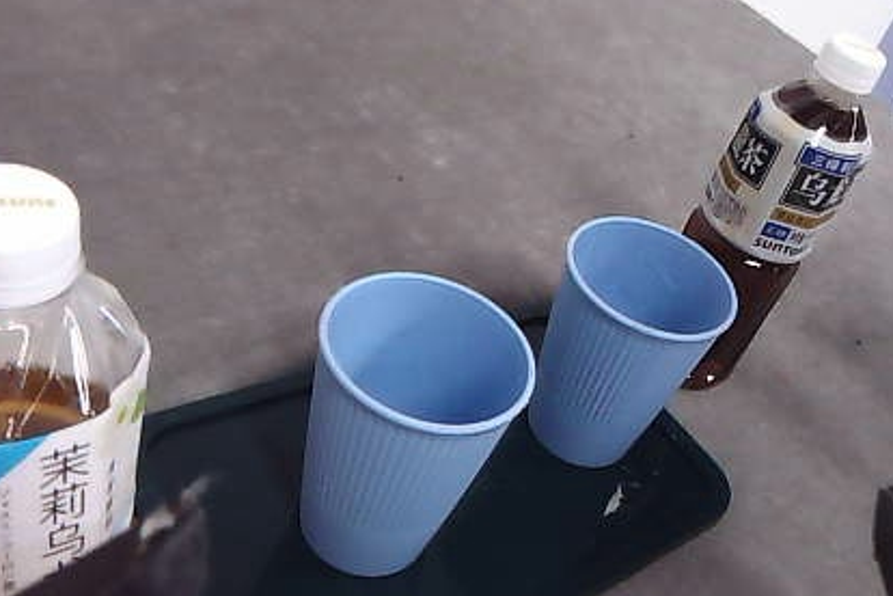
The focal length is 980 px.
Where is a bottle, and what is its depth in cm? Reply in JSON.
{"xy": [792, 160], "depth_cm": 47.2}
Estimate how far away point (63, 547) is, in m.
0.252
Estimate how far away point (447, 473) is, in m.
0.366
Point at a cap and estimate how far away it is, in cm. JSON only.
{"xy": [1, 221], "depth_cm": 20.8}
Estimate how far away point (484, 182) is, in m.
0.683
